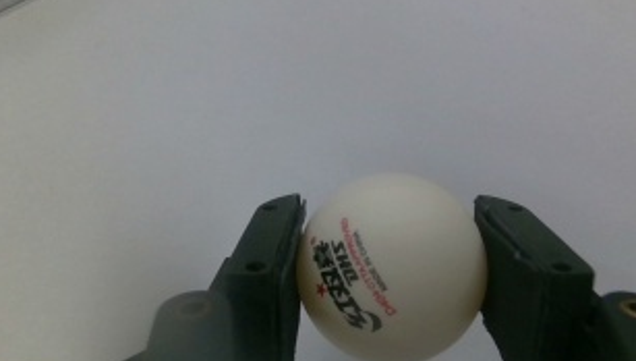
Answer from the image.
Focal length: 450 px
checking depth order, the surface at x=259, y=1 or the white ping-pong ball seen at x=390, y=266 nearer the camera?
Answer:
white ping-pong ball seen at x=390, y=266
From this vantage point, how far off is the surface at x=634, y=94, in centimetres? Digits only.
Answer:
21.0
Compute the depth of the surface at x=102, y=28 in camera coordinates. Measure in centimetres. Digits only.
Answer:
29.4
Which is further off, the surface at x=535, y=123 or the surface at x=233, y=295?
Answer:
surface at x=535, y=123
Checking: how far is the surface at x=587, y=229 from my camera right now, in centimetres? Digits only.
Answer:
16.5
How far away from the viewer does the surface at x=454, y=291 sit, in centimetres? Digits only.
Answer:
7.3
